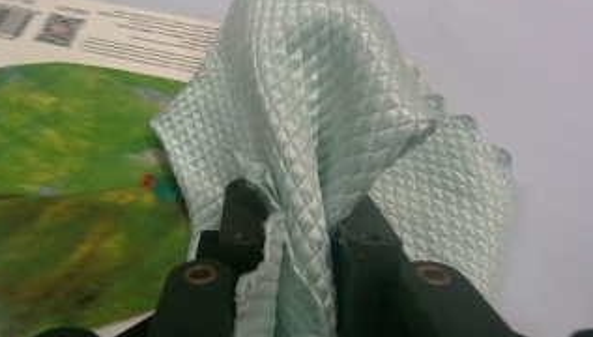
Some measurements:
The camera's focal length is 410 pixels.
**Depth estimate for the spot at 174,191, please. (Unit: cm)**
~10.6 cm

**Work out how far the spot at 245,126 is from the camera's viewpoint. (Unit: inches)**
~3.6 in

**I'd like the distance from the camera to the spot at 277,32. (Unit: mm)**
~87 mm

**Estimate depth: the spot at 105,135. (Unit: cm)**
~12.4 cm

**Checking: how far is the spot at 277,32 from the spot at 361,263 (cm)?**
~5.0 cm

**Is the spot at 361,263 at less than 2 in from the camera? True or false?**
false

